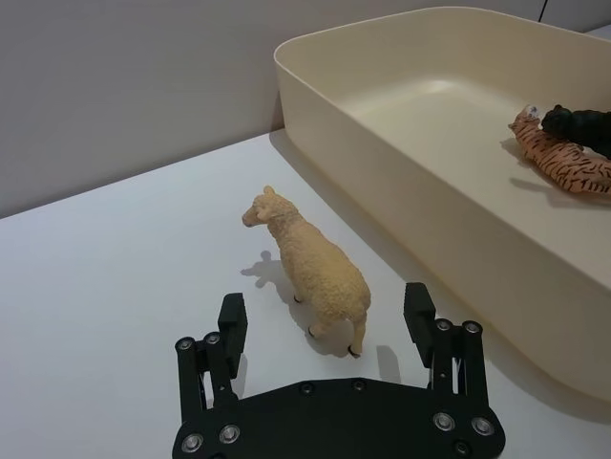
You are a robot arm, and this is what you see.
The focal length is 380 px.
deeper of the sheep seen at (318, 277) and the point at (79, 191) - The point at (79, 191)
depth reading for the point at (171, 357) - 21 centimeters
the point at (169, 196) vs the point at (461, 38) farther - The point at (461, 38)
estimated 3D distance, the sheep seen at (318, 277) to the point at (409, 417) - 9 centimeters
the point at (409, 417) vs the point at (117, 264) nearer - The point at (409, 417)
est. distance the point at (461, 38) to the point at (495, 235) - 32 centimeters
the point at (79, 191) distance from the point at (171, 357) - 19 centimeters
